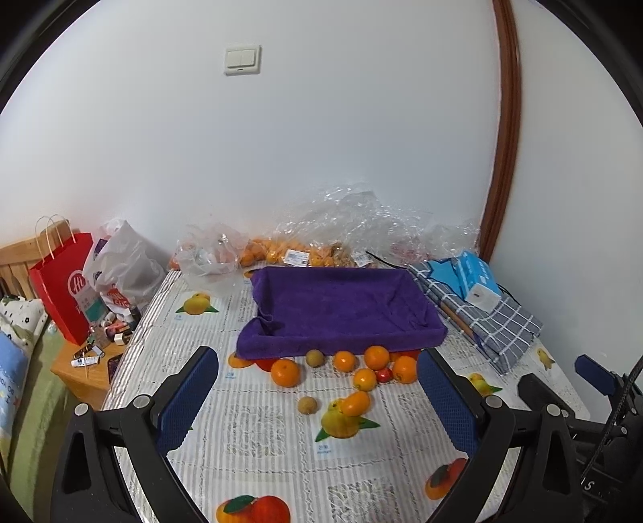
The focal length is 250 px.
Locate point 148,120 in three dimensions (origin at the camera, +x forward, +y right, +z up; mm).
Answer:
(442, -450, 422)

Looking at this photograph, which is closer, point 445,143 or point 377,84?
point 377,84

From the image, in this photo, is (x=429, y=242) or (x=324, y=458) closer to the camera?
(x=324, y=458)

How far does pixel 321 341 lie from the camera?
37.0 cm

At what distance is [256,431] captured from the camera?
0.264m

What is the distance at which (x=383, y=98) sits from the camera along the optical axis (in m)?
0.501

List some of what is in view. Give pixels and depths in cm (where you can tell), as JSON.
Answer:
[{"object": "purple towel", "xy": [342, 306], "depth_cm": 48.9}, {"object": "red paper bag", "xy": [64, 282]}, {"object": "small red fruit", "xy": [384, 375], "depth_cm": 34.0}]

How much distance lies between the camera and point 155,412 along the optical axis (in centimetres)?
6.0

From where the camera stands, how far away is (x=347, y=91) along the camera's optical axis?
487mm

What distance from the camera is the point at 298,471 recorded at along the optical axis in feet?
0.740

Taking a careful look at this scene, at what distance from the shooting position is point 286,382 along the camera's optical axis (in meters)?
0.321

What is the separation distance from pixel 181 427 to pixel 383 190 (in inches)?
27.13

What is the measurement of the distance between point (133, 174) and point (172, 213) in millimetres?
179

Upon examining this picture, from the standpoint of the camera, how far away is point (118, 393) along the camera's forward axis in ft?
0.849

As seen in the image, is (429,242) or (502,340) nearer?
(502,340)

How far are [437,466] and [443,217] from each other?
697mm

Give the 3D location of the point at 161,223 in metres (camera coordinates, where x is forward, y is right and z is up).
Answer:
(0.609, -0.455, 0.163)

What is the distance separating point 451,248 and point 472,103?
478 millimetres
